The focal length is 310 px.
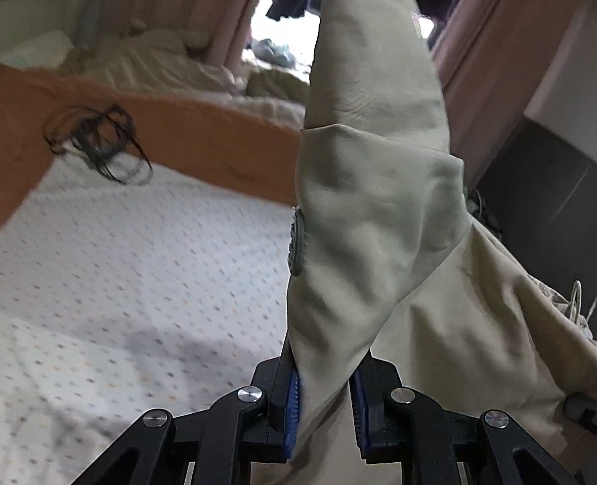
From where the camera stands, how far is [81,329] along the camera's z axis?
1.071 ft

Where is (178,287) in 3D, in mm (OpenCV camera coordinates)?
(-191, 69, 463)

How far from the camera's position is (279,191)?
0.803 metres

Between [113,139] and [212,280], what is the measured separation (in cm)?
42.1

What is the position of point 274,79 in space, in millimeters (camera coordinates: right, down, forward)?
(-94, -587, 1010)

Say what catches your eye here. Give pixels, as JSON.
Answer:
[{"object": "beige garment", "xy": [372, 206]}]

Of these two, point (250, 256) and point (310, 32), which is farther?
point (310, 32)

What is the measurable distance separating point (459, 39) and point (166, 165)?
1.419 m

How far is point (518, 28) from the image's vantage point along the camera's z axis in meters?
1.044

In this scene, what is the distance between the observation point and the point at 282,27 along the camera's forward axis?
170.1cm

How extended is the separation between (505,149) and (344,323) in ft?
6.736

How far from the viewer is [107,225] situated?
19.51 inches

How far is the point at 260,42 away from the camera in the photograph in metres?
1.525

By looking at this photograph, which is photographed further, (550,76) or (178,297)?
(550,76)

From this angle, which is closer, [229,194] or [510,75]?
[229,194]

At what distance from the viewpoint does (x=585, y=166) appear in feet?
3.423

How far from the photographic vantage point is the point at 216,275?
514 mm

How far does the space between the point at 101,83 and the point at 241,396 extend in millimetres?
921
